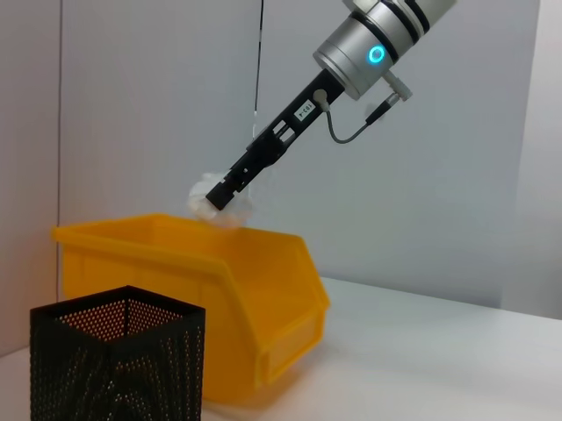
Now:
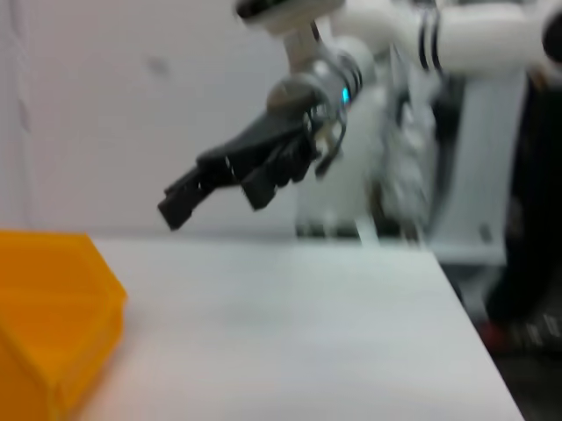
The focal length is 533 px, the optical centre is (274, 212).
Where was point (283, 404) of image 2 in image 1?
out of view
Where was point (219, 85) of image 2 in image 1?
[429, 120]
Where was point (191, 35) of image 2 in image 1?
[407, 72]
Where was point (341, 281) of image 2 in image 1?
[549, 333]
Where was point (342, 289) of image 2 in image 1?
[550, 340]
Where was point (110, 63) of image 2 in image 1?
hidden
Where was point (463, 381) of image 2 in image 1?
out of view
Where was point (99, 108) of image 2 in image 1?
[312, 138]
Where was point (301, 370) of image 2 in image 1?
[502, 401]
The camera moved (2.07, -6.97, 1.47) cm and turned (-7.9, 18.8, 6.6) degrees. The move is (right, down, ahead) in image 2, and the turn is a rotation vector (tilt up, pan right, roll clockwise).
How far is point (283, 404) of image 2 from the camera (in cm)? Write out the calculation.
Match in image 1: out of view, so can't triangulate
Depth ≈ 45.6 cm
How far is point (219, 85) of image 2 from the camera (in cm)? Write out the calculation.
Match in image 1: (429, 120)
Lens distortion: small
With the camera's turn undone = (429, 120) rotated by (7.9, -18.8, -6.6) degrees = (236, 39)
Parallax in y = 39 - 85 = -46 px
Pixels from centre = 39 - 212 = -173 px
Depth = (focal length * move down - pixels from centre * move ahead) / parallax = (533 * (-6.97) - (-173) * 1.47) / (-46) = (-3715.01 - (-254.31)) / (-46) = -3460.7 / (-46) = 75.2 cm
